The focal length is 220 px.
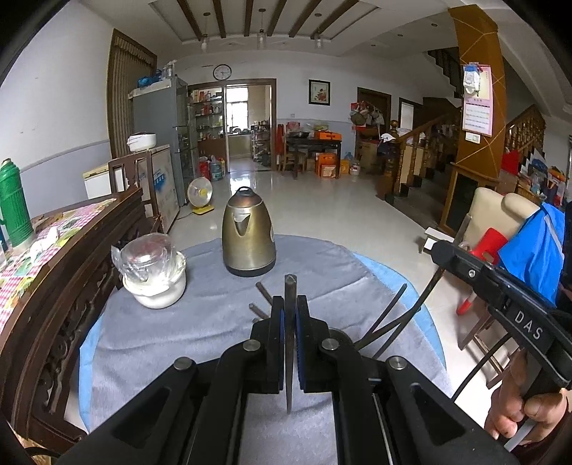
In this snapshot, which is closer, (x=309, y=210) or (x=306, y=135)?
(x=309, y=210)

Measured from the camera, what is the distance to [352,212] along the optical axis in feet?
8.415

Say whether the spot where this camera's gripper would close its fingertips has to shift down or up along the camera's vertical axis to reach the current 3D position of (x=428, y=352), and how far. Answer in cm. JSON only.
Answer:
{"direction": "down", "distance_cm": 19.5}

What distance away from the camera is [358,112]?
159.60 inches

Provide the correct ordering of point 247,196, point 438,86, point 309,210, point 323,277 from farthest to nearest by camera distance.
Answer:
1. point 438,86
2. point 309,210
3. point 323,277
4. point 247,196

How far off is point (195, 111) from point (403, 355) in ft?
15.284

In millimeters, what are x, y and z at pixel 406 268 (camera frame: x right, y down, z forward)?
(1001, 185, 1617)

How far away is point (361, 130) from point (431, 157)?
6.917 ft

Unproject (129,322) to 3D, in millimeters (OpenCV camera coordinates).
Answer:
(-394, 194, 425)

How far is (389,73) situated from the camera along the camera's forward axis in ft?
11.583

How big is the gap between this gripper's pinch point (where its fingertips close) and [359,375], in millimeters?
75

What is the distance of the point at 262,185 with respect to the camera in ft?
11.549

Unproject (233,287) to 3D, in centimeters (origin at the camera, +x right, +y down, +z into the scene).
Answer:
(-14.0, 11.1, 56.9)

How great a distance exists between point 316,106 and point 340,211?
2.853 m

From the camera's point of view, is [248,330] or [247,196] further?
[247,196]

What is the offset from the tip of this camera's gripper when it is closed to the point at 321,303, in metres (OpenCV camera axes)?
(0.088, 0.106, 0.386)

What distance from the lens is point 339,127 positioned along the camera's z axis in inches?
166.05

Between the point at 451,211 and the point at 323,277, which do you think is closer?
the point at 323,277

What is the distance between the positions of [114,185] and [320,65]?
445.9 cm

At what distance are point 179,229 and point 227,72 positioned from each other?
3.447 metres

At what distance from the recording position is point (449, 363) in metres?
0.818

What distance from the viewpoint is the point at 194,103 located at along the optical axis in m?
3.444

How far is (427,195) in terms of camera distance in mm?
2456

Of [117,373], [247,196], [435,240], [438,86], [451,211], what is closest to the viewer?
[117,373]

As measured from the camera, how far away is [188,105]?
9.116 feet

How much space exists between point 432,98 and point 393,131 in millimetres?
3122

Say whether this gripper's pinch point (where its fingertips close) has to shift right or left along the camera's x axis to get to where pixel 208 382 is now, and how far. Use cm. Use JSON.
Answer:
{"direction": "left", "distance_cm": 2.8}
